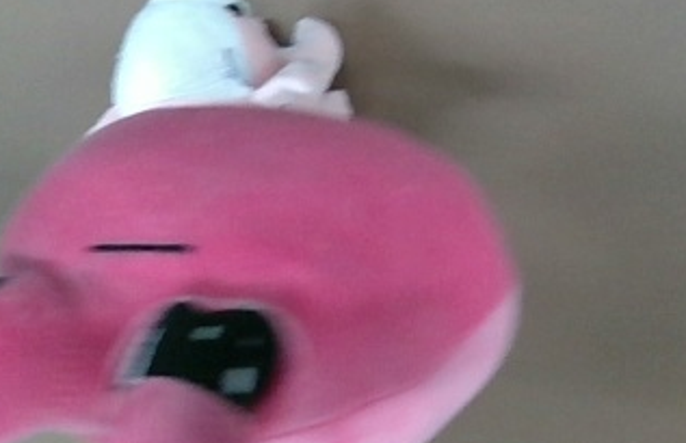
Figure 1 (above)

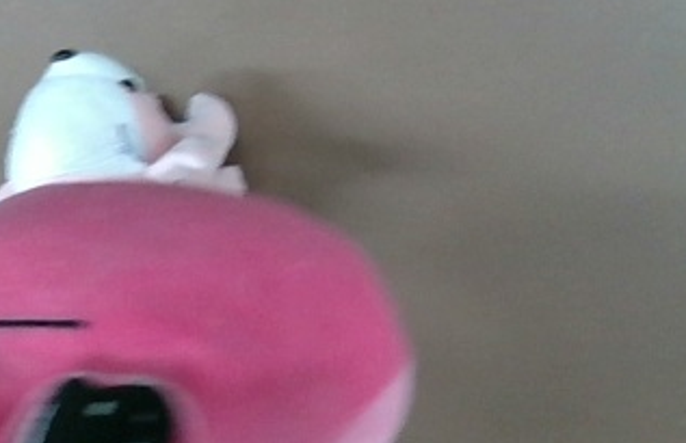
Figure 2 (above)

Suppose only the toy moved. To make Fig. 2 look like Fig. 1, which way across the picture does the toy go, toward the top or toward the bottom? toward the top
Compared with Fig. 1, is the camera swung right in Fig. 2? yes
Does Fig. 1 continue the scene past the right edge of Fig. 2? no
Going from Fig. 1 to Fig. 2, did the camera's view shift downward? no
